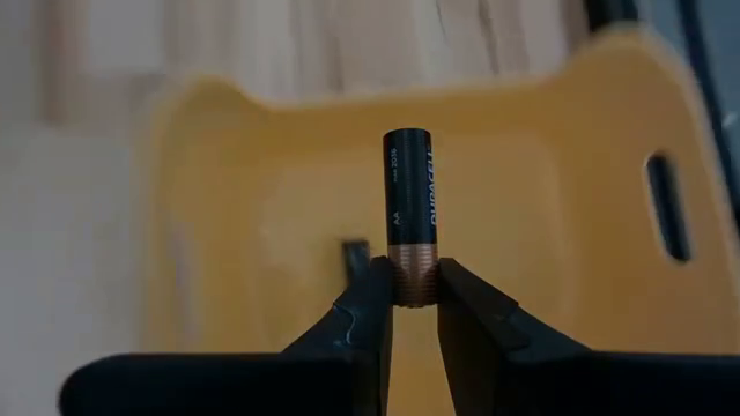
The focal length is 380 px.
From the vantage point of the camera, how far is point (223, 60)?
0.719 ft

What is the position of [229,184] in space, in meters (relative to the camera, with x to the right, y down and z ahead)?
(-0.080, -0.015, 0.210)

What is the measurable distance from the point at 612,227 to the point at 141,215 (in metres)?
0.257

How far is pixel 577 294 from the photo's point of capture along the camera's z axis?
0.207 meters

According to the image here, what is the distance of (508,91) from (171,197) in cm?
20.1

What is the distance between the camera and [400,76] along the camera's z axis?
0.227m

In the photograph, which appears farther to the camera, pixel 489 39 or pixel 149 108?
pixel 489 39

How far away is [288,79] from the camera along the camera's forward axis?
0.725 feet

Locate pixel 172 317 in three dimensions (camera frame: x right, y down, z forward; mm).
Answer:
(-106, 56, 198)

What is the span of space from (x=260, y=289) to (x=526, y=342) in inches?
6.61

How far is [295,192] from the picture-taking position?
21.2 cm

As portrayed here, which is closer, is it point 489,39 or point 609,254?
point 609,254

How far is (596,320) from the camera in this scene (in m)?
0.201

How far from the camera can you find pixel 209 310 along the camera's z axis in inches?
7.89

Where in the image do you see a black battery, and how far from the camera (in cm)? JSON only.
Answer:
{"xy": [411, 186], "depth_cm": 9.5}

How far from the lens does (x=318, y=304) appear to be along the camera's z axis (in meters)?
0.204

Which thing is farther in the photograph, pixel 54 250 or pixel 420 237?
pixel 54 250

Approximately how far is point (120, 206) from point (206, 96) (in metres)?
0.077
